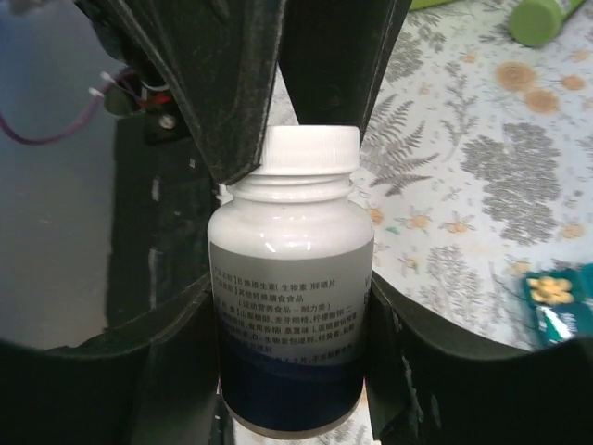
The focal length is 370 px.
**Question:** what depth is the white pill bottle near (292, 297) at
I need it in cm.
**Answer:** 9.3 cm

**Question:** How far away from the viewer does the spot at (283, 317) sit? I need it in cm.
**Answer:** 9.5 cm

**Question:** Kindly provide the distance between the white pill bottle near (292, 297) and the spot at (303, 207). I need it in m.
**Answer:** 0.023 m

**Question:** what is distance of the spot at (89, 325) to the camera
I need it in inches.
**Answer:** 14.6 in

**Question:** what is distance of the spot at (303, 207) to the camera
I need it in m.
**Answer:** 0.094 m

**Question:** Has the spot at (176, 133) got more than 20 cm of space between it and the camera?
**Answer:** yes

